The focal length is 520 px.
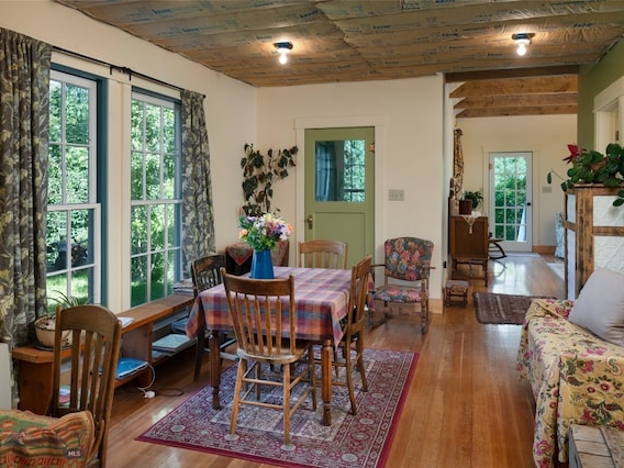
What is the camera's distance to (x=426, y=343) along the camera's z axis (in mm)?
4697

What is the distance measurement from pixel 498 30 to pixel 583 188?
1.33m

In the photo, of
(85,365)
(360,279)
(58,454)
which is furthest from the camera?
(360,279)

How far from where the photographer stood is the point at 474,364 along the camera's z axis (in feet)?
13.5

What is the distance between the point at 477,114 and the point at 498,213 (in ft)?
7.14

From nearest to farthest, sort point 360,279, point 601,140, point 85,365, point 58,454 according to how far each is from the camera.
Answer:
1. point 58,454
2. point 85,365
3. point 360,279
4. point 601,140

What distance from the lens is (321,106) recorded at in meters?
6.01

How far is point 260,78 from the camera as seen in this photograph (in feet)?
18.6

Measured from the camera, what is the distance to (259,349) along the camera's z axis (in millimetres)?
2850

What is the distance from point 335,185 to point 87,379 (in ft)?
14.5

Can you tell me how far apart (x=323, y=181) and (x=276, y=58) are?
66.3 inches

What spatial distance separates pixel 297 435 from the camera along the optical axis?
2890 mm

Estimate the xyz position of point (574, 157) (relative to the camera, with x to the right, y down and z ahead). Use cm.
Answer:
(204, -60, 409)

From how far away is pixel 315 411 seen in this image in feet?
10.5

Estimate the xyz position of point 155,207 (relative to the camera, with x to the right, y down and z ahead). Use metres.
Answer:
(-1.33, -0.23, 4.41)

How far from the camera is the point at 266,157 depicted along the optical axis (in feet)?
20.4

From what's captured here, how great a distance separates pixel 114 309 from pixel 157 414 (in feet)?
3.26

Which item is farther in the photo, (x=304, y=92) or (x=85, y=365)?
(x=304, y=92)

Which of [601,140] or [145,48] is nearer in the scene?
[145,48]

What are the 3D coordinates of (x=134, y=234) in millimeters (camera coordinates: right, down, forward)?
(-1419, 5, 4146)

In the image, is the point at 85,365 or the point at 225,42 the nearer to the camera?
the point at 85,365

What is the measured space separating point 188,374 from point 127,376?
2.03 ft

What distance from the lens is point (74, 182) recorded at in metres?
3.56
